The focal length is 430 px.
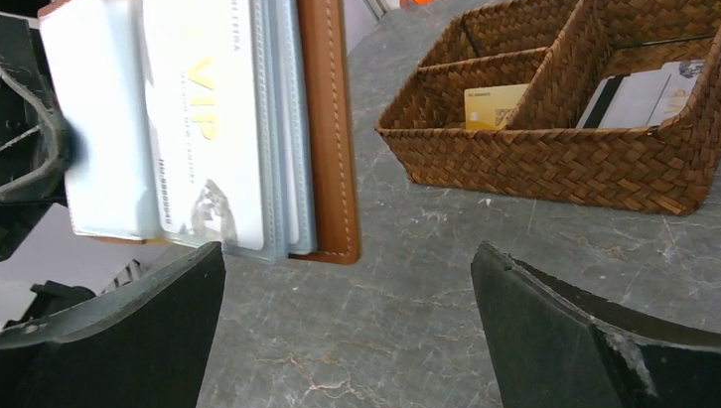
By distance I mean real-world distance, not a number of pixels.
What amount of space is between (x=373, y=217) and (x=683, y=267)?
0.896ft

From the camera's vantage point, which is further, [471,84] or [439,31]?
[439,31]

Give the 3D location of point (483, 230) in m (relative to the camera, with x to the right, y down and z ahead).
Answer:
(0.105, 0.023, 0.369)

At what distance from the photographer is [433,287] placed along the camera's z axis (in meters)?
0.361

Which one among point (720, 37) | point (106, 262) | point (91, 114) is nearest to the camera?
point (91, 114)

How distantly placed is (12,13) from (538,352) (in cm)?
32.5

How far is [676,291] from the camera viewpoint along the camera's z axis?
25.7cm

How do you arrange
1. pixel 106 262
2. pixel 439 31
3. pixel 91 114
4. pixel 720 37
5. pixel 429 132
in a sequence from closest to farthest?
1. pixel 91 114
2. pixel 720 37
3. pixel 429 132
4. pixel 439 31
5. pixel 106 262

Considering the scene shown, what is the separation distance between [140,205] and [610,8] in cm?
42.4

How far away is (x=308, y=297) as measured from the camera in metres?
0.442

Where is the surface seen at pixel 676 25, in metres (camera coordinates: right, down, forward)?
(0.272, -0.154, 0.369)

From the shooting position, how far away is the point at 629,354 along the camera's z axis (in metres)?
0.066

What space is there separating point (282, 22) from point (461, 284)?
275 mm

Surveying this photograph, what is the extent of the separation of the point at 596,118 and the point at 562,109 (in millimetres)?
32

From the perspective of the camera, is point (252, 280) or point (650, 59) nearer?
point (650, 59)

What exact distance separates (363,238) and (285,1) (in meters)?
0.348

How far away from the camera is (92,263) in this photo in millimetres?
755

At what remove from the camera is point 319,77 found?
0.400ft

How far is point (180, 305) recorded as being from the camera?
0.357 feet

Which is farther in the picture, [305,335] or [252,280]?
[252,280]

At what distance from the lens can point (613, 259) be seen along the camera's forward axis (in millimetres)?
291

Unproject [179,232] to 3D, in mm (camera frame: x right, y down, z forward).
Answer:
(-67, 11, 158)

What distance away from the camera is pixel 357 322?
0.383 m
